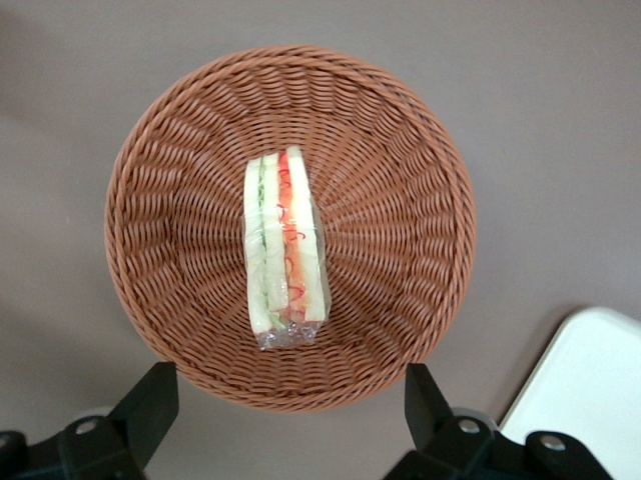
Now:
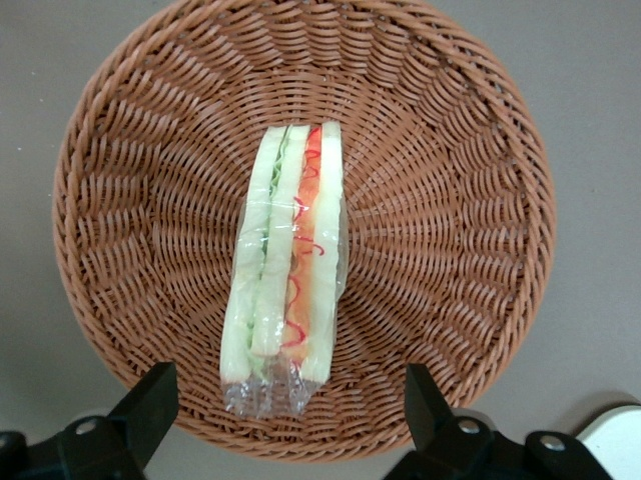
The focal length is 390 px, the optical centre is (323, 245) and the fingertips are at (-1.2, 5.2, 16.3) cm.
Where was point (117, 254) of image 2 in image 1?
[158, 280]
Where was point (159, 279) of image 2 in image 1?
[192, 294]
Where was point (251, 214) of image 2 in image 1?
[250, 223]
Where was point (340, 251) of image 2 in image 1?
[317, 233]
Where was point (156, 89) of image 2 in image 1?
[163, 152]
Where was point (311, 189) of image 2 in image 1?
[288, 196]
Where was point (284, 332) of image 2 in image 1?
[289, 293]
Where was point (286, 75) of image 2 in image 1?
[253, 120]
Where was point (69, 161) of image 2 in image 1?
[113, 217]
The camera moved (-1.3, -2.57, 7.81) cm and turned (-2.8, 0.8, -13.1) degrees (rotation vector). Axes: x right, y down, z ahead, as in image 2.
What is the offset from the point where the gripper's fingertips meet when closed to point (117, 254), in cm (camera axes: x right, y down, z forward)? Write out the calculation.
In image 1: (158, 280)
Lens distortion: small
With the camera's turn undone = (158, 280) rotated by (2.8, -0.8, 13.1) degrees = (150, 222)
Shift in x = 150 - 117 = 33 px
Pixels from centre = 150 - 323 = -173 px
Depth = (focal length · move right - pixels from centre · move ahead) / shift = (390 · (-1.3) - (-173) · 7.81) / 33 = (-507 - (-1351.13)) / 33 = 844.13 / 33 = 25.6 cm
Right of the camera = (x - centre x) · depth / focal length = (117 - 323) · 25.6 / 390 = -13.5 cm
Down from the camera = (y - centre y) · depth / focal length = (254 - 245) · 25.6 / 390 = 0.6 cm
Offset = (right, down, depth) - fingertips = (-13.5, 0.6, 25.6) - (-1.2, 5.2, 16.3) = (-12.3, -4.6, 9.3) cm
Between the fingers? no
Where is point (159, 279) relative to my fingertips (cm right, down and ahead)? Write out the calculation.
In image 1: (192, 294)
Lens distortion: small
With the camera's turn undone = (192, 294) rotated by (2.8, -0.8, 13.1) degrees = (181, 244)
Shift in y = 244 - 279 = -35 px
Pixels from centre = 244 - 245 = -1 px
Depth = (focal length · move down - pixels from centre · move ahead) / shift = (390 · (-2.57) - (-1) · 7.81) / (-35) = (-1002.3 - (-7.81)) / (-35) = -994.49 / (-35) = 28.4 cm
Right of the camera = (x - centre x) · depth / focal length = (159 - 323) · 28.4 / 390 = -11.9 cm
Down from the camera = (y - centre y) · depth / focal length = (279 - 245) · 28.4 / 390 = 2.5 cm
Offset = (right, down, depth) - fingertips = (-11.9, 2.5, 28.4) - (-1.2, 5.2, 16.3) = (-10.7, -2.7, 12.1) cm
Between the fingers? no
